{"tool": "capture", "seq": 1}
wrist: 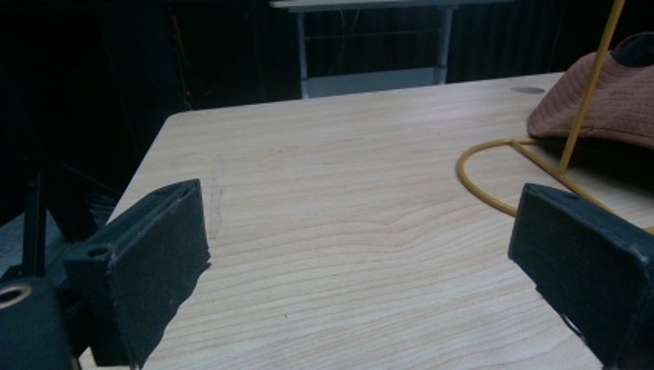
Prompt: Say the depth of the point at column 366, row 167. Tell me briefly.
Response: Roughly 31.6 centimetres from the viewpoint.

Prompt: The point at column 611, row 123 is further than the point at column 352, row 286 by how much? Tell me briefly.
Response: I'd say 7.6 centimetres.

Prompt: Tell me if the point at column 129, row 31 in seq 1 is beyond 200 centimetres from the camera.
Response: no

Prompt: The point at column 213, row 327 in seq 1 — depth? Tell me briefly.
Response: Approximately 16.6 centimetres.

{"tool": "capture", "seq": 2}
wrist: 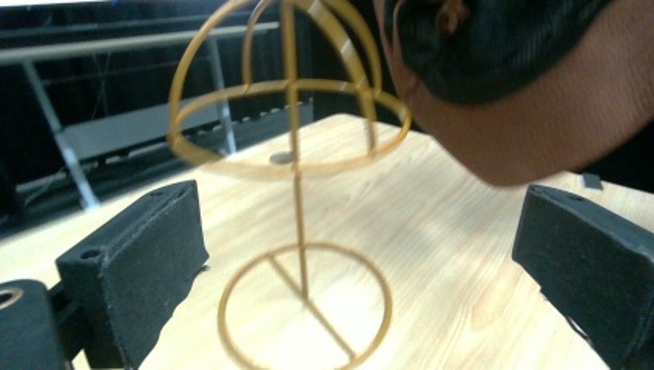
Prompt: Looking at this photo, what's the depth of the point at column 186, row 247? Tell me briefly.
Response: 8.4 centimetres or so.

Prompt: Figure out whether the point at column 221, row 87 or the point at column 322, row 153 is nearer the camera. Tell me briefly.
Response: The point at column 322, row 153 is nearer.

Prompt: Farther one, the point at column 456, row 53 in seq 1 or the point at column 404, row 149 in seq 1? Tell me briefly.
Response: Probably the point at column 456, row 53 in seq 1.

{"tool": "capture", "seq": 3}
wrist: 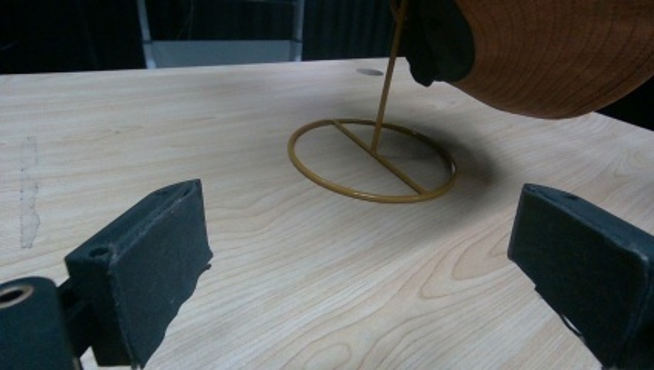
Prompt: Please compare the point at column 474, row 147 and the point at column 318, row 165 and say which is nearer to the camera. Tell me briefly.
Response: The closer one is the point at column 318, row 165.

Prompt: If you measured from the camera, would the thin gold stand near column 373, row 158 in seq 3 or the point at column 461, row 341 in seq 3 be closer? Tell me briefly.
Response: Pretty sure it's the point at column 461, row 341 in seq 3.

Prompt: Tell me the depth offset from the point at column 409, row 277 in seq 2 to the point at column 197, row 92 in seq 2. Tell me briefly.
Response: Looks like 162.3 centimetres.

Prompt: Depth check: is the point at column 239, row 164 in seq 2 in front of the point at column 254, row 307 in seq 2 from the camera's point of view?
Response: no

